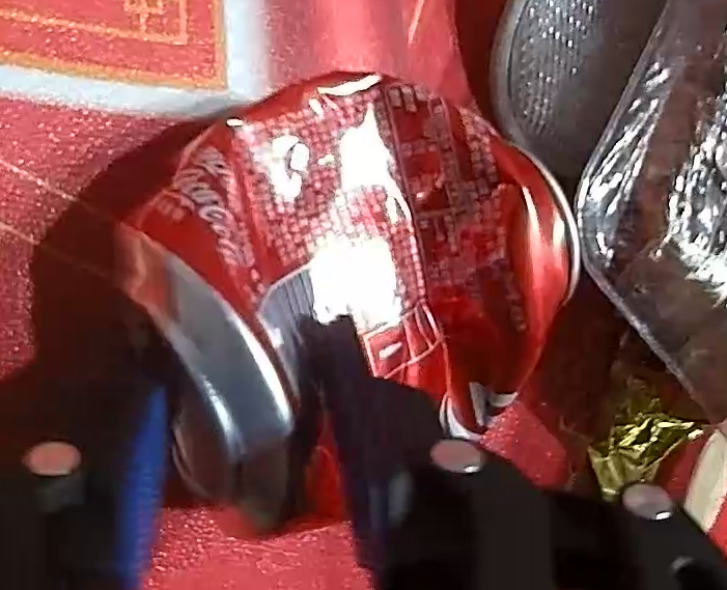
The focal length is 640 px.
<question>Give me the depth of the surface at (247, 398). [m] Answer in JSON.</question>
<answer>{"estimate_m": 0.10}</answer>
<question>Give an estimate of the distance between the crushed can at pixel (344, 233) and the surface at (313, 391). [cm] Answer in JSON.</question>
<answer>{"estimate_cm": 3}</answer>
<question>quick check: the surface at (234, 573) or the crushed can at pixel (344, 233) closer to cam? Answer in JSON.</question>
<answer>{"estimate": "crushed can at pixel (344, 233)"}</answer>
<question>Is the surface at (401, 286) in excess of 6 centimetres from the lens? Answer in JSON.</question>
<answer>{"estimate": true}</answer>
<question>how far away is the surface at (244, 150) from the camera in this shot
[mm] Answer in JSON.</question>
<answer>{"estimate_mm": 121}</answer>
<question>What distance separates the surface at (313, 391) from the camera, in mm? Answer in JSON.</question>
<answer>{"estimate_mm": 110}</answer>
